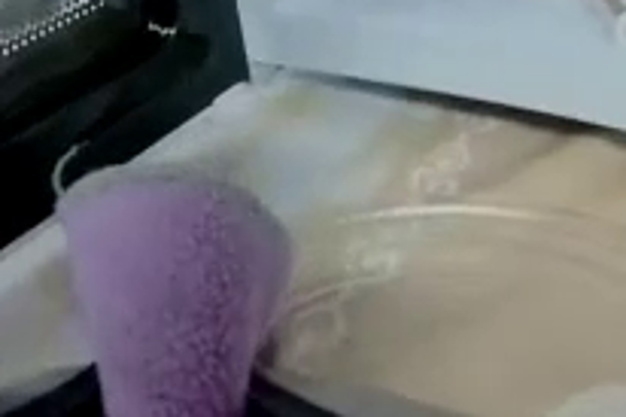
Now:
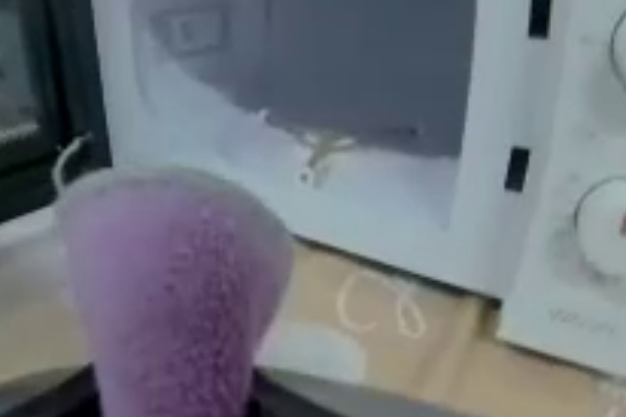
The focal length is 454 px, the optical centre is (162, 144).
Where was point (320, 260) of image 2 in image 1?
out of view
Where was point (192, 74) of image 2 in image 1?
out of view
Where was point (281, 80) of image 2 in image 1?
out of view
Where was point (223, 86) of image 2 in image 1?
out of view
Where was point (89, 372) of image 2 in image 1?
on the gripper
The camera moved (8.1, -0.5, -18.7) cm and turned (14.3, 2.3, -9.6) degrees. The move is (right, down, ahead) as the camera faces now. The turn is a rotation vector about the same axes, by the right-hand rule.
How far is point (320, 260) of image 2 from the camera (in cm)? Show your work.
In image 1: out of view, so can't triangulate
Estimated depth ≈ 30.1 cm
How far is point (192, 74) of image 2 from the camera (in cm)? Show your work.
In image 1: out of view, so can't triangulate
Estimated depth ≈ 49.0 cm
